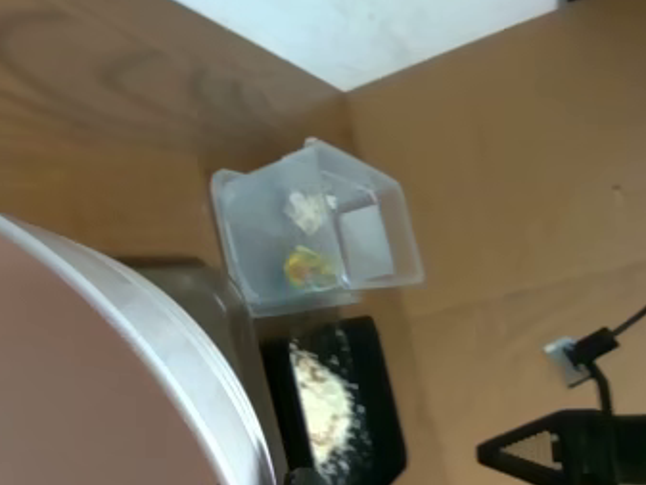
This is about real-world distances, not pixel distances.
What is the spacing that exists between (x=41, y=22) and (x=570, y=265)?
0.849 metres

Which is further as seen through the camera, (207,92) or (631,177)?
(631,177)

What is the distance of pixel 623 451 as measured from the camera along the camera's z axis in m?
0.492

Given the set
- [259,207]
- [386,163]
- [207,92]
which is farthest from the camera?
[386,163]

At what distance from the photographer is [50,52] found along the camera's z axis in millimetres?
411

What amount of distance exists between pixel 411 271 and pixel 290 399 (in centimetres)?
31.7

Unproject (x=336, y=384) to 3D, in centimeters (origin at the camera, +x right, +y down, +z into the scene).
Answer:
(1.4, 16.0, 69.7)

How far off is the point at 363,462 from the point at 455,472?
1.392ft

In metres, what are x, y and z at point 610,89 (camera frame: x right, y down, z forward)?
(0.427, -0.228, 0.989)

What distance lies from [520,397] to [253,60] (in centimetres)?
68.5

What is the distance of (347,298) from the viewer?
32.23 inches

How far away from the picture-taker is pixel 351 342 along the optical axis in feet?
2.507

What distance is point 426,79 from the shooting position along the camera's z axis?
1.071 m

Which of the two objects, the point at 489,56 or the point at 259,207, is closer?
the point at 259,207

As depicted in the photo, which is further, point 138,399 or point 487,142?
point 487,142

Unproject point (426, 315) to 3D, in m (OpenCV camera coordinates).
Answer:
(0.175, 0.126, 1.083)

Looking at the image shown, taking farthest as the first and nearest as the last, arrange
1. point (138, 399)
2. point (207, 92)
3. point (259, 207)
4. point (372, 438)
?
point (372, 438)
point (207, 92)
point (259, 207)
point (138, 399)

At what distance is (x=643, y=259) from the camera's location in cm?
98.0

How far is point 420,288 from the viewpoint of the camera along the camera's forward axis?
42.63 inches

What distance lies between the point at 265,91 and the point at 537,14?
503 millimetres

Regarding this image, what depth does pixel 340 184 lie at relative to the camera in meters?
0.703

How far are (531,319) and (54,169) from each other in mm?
839

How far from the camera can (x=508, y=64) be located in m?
1.032
